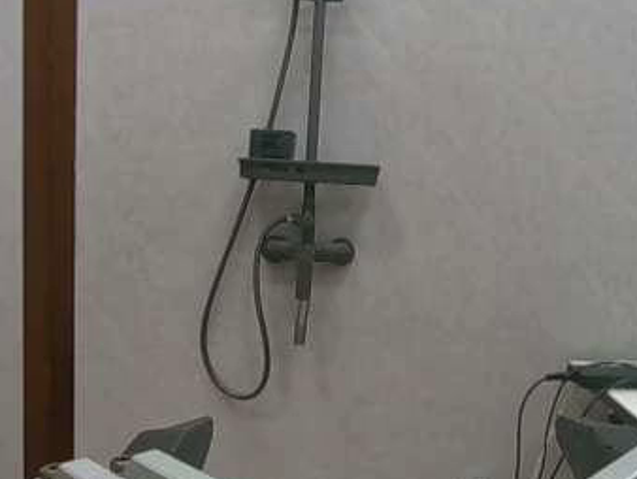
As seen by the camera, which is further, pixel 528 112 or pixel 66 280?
pixel 528 112

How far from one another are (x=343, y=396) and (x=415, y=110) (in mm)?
643

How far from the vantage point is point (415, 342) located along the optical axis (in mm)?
1619

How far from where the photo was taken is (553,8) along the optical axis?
5.110ft

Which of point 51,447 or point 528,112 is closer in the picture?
point 51,447

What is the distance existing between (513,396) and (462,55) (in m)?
0.749

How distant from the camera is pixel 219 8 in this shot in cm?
159.2

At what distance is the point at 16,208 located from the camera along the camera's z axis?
1.643 metres

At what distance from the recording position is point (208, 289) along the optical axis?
1.633m

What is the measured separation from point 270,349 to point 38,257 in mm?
921

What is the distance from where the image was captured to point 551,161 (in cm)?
157.9

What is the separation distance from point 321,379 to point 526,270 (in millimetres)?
509

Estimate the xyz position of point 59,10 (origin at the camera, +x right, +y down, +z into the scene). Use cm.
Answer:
(-25.6, -22.7, 75.2)

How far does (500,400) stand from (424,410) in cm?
16.8

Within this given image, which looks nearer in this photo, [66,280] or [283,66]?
[66,280]

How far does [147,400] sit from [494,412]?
770mm

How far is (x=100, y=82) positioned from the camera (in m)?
1.615

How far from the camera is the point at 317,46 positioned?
1.530 metres

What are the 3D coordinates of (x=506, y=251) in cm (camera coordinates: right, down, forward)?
(40.8, 2.8, 159.7)

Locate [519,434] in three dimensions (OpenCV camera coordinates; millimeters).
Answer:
(442, 430, 1603)

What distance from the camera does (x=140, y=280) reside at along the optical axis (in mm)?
1639
